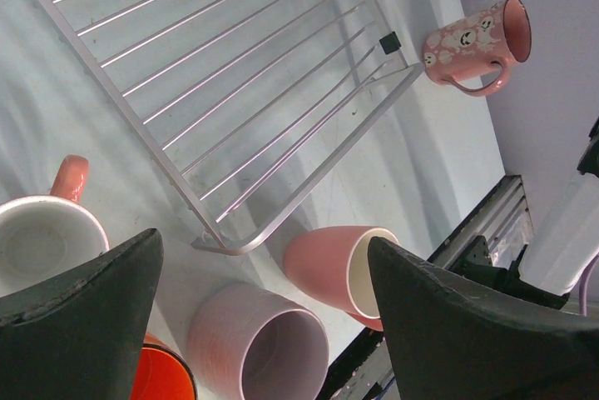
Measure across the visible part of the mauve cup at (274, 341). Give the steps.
Physical size ≈ 12.1 cm
Edge pixels: (188, 341), (327, 341)
Size in pixels = 327 - 188 = 139 px
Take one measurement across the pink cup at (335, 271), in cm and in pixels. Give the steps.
Physical size ≈ 7.3 cm
Edge pixels: (327, 304), (346, 227)
Size in pixels = √((346 - 327)² + (304 - 227)²) = 79 px
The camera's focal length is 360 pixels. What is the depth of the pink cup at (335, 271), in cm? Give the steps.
Depth = focal length × physical size / size in pixels = 360 × 7.3 / 79 = 33.3 cm
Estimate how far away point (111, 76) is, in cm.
29.3
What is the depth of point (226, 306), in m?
0.307
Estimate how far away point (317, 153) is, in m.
0.421
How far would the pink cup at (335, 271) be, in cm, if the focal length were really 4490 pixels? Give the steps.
Depth = focal length × physical size / size in pixels = 4490 × 7.3 / 79 = 414.9 cm
